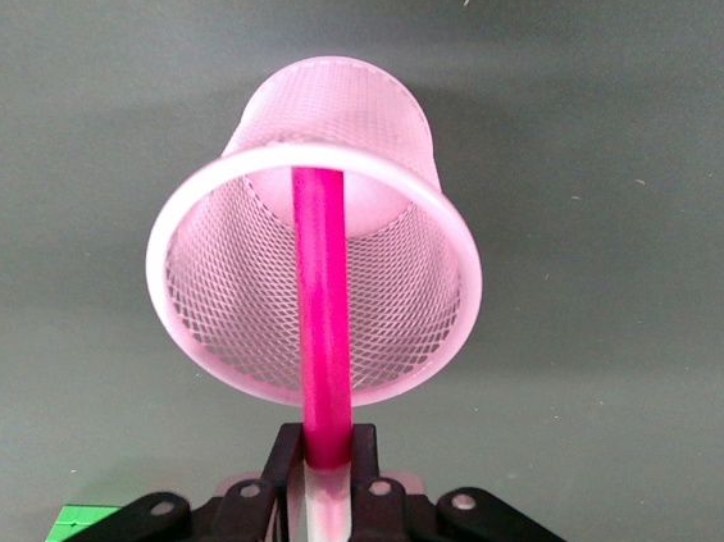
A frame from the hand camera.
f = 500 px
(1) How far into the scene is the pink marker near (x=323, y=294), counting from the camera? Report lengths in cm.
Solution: 13.1 cm
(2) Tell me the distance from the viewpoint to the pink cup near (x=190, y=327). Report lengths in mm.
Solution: 146 mm
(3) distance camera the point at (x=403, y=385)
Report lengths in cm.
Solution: 15.9 cm
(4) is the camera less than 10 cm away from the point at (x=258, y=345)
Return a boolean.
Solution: False
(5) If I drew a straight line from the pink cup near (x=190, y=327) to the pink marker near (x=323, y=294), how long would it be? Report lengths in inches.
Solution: 1.8 in
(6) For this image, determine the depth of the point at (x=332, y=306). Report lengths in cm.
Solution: 13.3 cm
